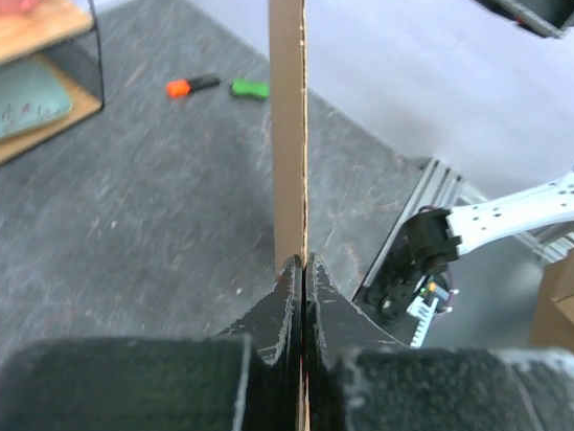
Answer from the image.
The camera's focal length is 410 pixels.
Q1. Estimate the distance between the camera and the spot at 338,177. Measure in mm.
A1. 778

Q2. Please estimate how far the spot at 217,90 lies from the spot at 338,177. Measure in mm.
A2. 286

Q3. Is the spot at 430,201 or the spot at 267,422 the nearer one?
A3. spot at 267,422

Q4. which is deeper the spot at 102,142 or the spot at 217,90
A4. spot at 217,90

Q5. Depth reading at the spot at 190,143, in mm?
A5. 711

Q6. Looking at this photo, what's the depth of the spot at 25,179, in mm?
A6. 591

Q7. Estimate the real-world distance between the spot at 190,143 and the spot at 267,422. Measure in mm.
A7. 691

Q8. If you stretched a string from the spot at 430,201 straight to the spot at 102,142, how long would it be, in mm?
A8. 612

